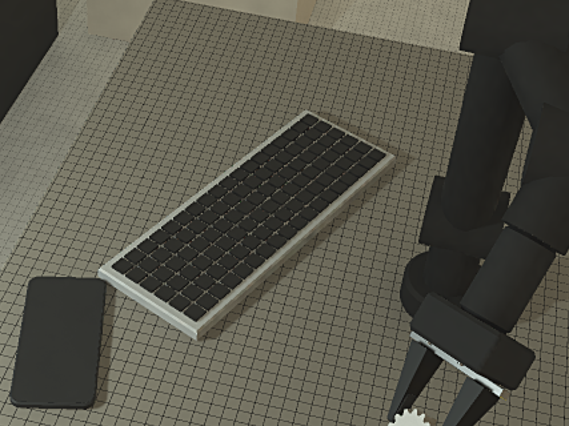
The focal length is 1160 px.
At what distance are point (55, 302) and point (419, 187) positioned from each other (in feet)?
1.435

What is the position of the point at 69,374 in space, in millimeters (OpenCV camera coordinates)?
(-198, 150, 1063)

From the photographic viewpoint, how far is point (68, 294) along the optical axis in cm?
113.6

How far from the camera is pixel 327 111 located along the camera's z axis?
140.4 centimetres

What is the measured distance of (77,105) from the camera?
8.983 ft

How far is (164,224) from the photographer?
120.9 cm

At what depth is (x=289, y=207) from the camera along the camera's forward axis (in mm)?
1246

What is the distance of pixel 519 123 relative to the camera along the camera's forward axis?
0.926 m

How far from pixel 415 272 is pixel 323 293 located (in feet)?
0.314

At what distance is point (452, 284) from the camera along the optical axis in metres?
1.132

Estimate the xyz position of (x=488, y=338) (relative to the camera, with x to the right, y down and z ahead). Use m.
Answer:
(0.138, 0.086, 0.788)

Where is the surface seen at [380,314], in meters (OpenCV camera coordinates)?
(0.096, 0.103, 1.165)

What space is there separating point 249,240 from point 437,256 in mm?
202

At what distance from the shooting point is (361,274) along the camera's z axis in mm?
1204

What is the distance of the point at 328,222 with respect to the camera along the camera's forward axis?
1.253 metres

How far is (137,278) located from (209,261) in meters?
0.077
